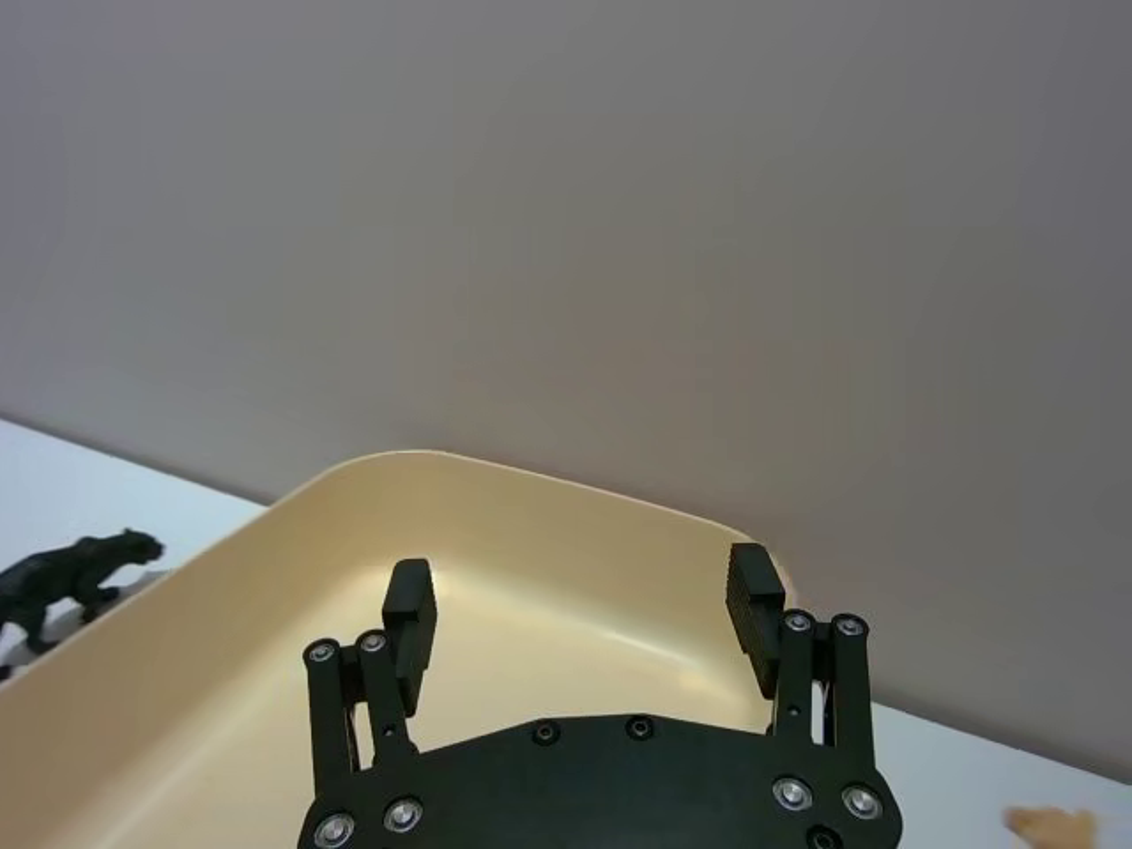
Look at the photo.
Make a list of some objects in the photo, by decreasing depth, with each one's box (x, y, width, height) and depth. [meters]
1. black panther figurine: [0, 529, 164, 125]; 0.336 m
2. beige plastic bin: [0, 453, 769, 396]; 0.306 m

